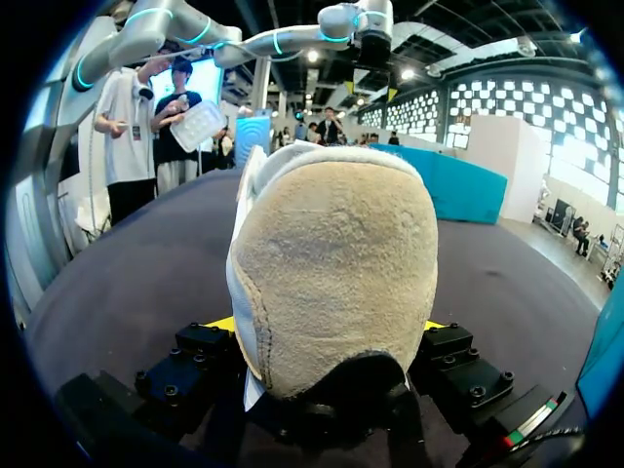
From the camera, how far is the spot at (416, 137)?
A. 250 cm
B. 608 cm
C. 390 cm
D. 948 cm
B.
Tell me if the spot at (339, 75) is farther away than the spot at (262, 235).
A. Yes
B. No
A.
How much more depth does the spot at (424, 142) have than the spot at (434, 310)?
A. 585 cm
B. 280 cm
A.
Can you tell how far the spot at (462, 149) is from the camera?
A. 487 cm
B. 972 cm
A.
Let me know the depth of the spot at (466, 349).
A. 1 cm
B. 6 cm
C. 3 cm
B.
